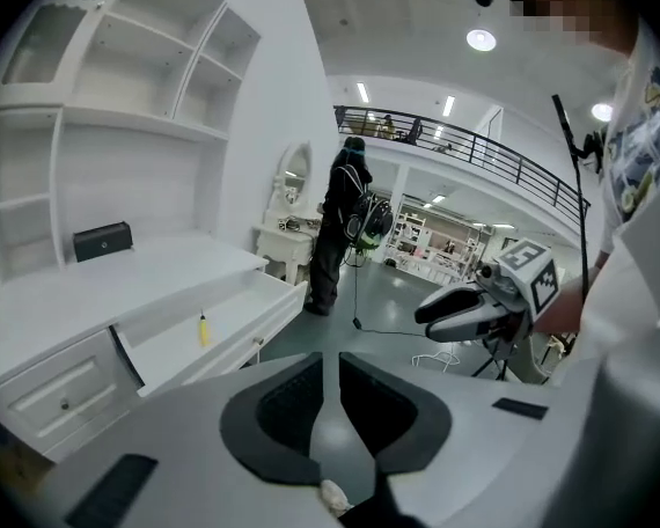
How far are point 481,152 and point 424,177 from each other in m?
1.50

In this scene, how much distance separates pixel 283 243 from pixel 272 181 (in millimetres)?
575

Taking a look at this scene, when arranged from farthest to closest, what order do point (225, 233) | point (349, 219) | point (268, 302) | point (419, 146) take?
point (419, 146) → point (349, 219) → point (225, 233) → point (268, 302)

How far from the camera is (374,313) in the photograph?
1980mm

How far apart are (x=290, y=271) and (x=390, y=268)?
321.8 cm

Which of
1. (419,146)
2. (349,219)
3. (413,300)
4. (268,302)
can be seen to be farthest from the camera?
(419,146)

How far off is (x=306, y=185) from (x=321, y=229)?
0.76 meters

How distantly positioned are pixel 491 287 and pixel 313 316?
5.211 ft

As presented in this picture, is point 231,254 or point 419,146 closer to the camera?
point 231,254

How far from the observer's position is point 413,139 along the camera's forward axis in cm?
337.3

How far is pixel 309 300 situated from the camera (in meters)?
1.80

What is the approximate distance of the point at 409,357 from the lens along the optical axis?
1352mm

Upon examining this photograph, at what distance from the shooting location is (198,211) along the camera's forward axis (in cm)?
83.3

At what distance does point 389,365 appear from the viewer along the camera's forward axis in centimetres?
8.7

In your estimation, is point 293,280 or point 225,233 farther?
point 293,280

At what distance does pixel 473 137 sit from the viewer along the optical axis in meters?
2.81

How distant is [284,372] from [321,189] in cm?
237.6

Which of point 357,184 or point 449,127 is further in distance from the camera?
point 449,127

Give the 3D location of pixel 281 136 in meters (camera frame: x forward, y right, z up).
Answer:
(1.256, -0.411, 1.074)

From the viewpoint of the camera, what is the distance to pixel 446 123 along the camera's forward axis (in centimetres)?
294.7

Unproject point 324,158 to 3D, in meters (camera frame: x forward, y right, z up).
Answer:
(2.047, -0.076, 1.363)

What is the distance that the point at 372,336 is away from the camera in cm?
155.9

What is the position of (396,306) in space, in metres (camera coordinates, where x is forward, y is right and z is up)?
(2.271, 0.917, -0.586)
